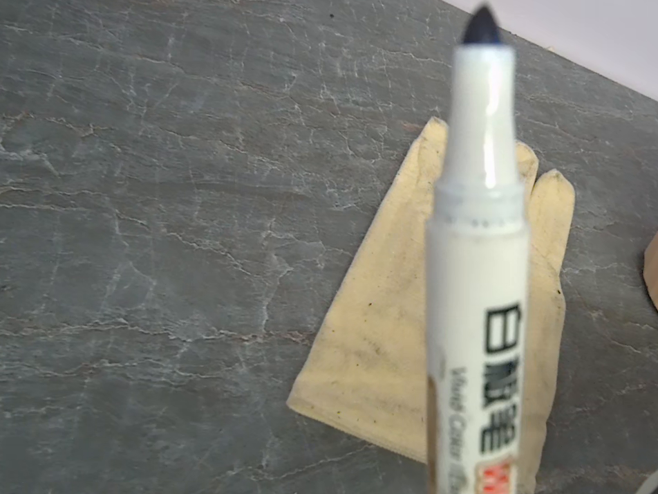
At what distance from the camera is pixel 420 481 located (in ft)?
0.727

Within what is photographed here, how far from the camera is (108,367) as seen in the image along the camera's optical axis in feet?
0.782

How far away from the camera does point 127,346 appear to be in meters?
0.244

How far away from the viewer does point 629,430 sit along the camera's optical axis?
0.813ft

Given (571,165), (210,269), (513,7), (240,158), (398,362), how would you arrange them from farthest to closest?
(513,7)
(571,165)
(240,158)
(210,269)
(398,362)

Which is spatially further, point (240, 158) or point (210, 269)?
point (240, 158)

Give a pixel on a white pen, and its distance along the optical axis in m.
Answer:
(476, 307), 0.053 m

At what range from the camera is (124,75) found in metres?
0.336

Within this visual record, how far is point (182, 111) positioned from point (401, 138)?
14.2 centimetres

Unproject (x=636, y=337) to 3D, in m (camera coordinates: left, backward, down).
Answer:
(-0.216, -0.286, 0.060)

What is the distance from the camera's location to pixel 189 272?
269mm

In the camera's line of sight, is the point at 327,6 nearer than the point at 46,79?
No

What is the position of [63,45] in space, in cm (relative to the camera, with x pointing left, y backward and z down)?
(15.2, -34.2, -11.2)

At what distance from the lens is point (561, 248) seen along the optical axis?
0.308 metres

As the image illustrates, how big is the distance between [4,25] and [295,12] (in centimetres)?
18.2

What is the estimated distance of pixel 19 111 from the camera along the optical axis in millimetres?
309

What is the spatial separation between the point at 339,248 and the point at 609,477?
20.2cm

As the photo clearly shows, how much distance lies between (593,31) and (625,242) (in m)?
0.257
